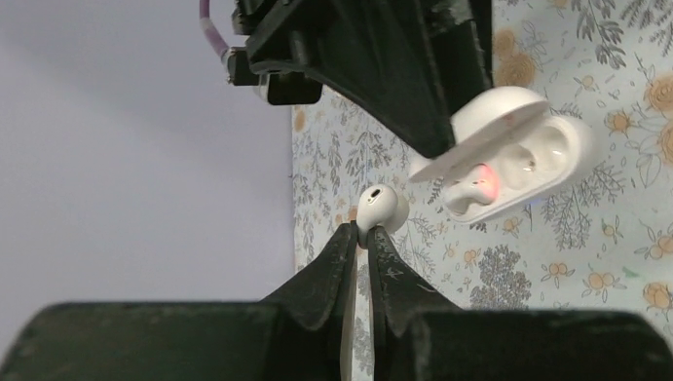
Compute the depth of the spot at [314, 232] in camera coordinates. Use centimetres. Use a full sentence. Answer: From where the picture was taken, the spot at [314, 232] is about 70.5cm away.
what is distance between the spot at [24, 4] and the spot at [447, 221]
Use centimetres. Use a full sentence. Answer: The spot at [24, 4] and the spot at [447, 221] are 64.7cm apart.
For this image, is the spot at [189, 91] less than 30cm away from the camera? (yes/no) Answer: No.
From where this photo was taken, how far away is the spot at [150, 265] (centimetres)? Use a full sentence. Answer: The distance from the camera to the spot at [150, 265] is 61.7cm.
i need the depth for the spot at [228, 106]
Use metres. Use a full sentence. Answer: Along the camera's viewing axis, the spot at [228, 106] is 0.749m out.
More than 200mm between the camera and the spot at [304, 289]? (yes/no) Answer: No.
